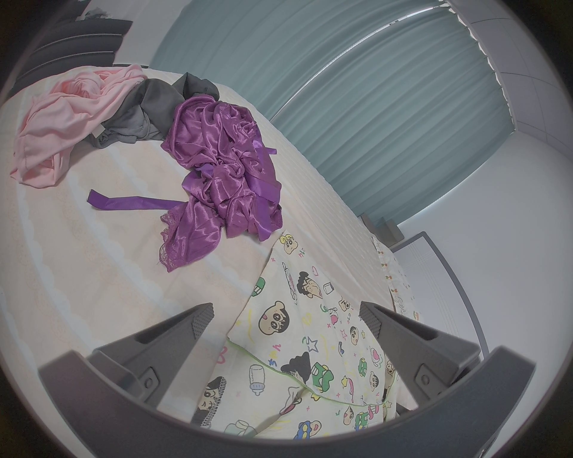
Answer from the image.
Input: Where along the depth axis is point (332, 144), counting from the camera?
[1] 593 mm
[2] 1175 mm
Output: 2
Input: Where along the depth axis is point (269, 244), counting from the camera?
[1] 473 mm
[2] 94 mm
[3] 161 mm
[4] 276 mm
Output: 4
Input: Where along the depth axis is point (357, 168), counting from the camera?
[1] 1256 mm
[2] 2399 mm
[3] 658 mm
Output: 1
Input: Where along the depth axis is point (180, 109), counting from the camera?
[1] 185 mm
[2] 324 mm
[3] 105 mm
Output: 1
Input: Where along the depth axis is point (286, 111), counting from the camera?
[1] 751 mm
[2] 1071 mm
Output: 2
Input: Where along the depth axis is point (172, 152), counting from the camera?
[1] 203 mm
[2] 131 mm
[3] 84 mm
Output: 1
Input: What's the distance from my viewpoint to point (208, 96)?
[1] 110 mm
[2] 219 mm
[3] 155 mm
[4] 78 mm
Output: 2
